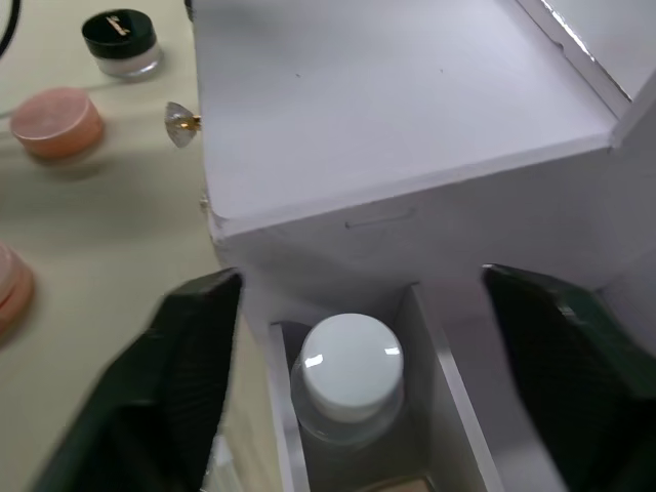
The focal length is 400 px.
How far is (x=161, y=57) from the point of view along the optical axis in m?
0.334

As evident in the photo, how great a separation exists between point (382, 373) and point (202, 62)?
117mm

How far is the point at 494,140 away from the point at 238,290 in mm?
82

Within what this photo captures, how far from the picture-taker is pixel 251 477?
174mm

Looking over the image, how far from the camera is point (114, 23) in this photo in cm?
31.6

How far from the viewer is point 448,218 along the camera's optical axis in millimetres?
117

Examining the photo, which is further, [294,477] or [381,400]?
[294,477]

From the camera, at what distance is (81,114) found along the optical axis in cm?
27.3

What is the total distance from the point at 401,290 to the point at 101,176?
221mm

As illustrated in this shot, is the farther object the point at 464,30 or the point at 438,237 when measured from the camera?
the point at 464,30

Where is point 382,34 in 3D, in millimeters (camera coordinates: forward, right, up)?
(145, 20, 76)

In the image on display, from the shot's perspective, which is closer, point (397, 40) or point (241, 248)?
point (241, 248)

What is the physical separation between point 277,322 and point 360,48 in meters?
0.102

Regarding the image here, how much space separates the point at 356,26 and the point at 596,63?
0.081m

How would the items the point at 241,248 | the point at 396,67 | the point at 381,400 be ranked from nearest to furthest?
the point at 381,400, the point at 241,248, the point at 396,67

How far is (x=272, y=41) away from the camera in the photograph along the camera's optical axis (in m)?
0.143

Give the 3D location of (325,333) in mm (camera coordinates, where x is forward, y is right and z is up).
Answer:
(95, 0, -21)

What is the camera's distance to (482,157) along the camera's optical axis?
0.110m

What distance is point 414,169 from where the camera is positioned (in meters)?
0.108

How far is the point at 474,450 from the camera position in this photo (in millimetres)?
114

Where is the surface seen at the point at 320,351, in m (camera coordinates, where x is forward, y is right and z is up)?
(0.093, -0.002, -0.025)

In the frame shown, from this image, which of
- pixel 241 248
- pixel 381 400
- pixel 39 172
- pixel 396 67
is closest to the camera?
pixel 381 400
